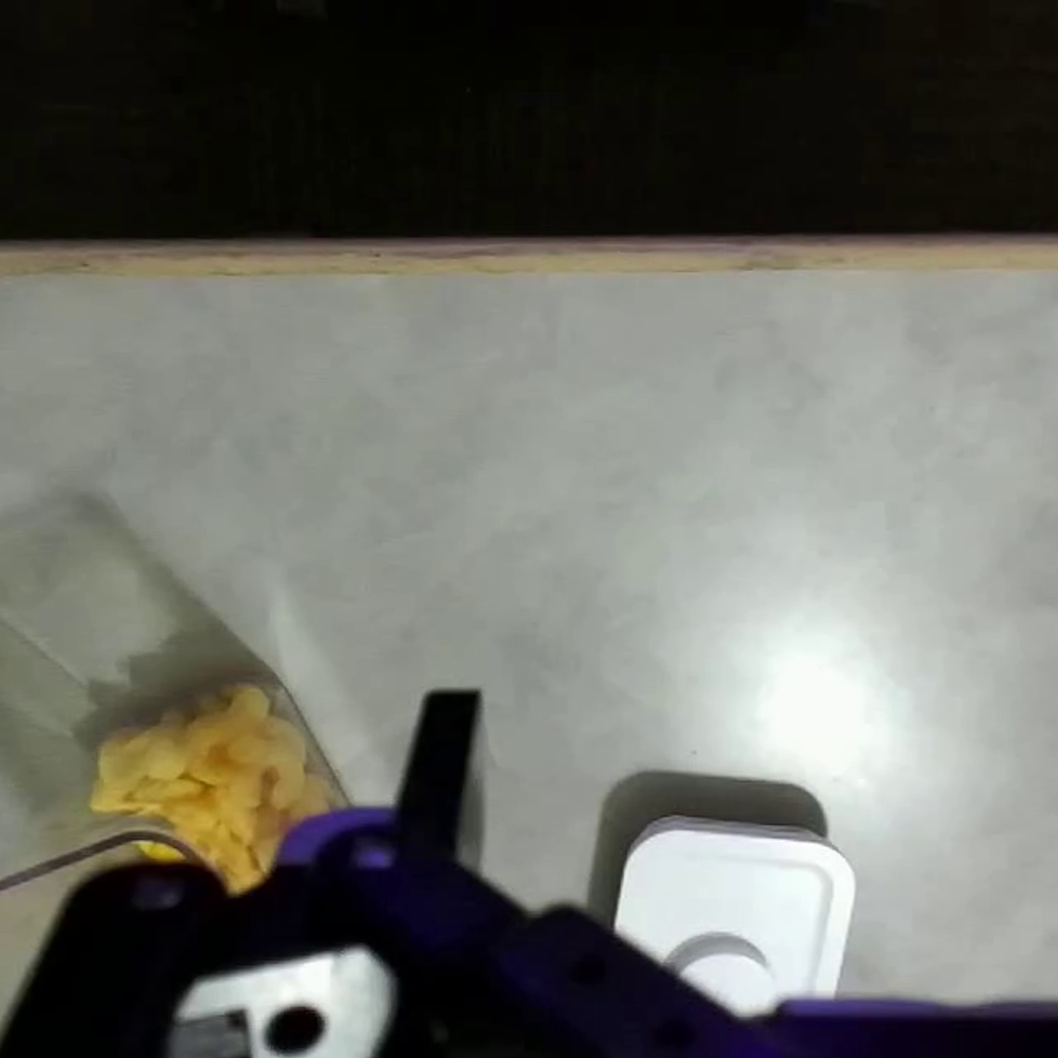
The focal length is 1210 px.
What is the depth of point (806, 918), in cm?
55.4
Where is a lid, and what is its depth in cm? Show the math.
Pixel: (768, 883)
Edges: (619, 904), (847, 930)
Size in the image = √((847 - 619)² + (930 - 904)²) = 229 px
Physical size ≈ 10.6 cm
Distance from the camera = focal length × physical size / size in the image = 1210 × 10.6 / 229 = 56.0 cm
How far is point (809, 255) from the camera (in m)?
0.485
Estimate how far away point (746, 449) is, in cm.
51.5
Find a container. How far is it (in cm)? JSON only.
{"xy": [35, 867], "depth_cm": 55.0}
